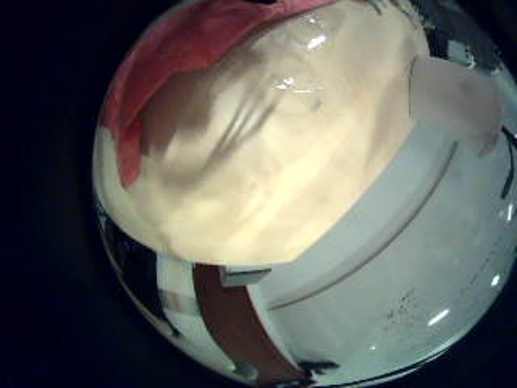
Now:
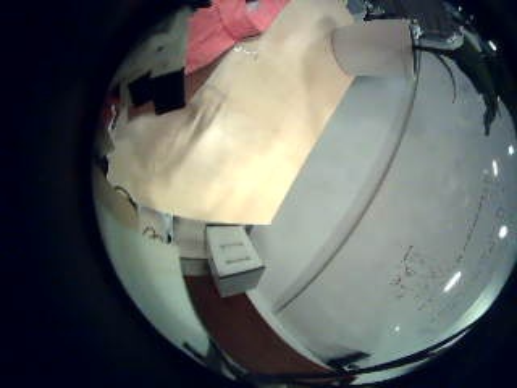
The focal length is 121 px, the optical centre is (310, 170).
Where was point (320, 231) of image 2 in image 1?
[334, 255]
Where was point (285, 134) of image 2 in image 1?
[332, 199]
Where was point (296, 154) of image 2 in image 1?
[337, 211]
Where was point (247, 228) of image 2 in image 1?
hidden
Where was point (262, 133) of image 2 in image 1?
[309, 203]
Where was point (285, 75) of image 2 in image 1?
[353, 133]
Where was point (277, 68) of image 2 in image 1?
[345, 124]
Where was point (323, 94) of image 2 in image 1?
[385, 149]
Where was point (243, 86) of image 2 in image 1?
[294, 156]
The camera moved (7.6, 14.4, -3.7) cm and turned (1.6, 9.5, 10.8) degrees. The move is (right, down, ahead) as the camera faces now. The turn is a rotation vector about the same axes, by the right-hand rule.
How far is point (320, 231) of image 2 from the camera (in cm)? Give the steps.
Match in image 1: (334, 255)
Lens distortion: too large to triangulate
Depth ≈ 72.4 cm
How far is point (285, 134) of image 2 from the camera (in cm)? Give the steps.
Match in image 1: (332, 199)
Lens distortion: small
With the camera's turn undone = (332, 199) rotated by (-1.6, -9.5, -10.8) degrees = (317, 199)
Shift in y = 199 - 134 = 65 px
Pixels from centre = 199 - 170 = 29 px
Depth = (focal length · move down - pixels from centre · move ahead) / shift = (121 · 14.4 - 29 · (-3.7)) / 65 = (1742.4 - (-107.3)) / 65 = 1849.7 / 65 = 28.5 cm
